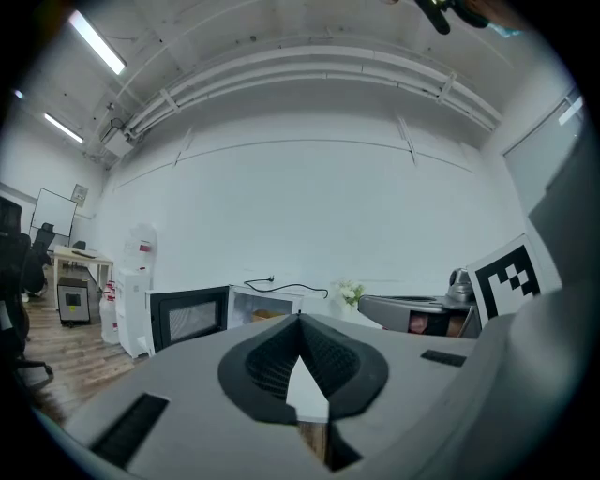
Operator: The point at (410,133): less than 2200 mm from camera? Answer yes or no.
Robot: yes
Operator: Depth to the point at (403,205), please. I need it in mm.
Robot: 933
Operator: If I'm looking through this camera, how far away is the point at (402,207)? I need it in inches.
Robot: 36.7
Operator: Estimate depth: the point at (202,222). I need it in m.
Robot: 1.116
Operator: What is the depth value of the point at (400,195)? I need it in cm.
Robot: 94.9
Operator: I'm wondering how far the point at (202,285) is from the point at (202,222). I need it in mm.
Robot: 549
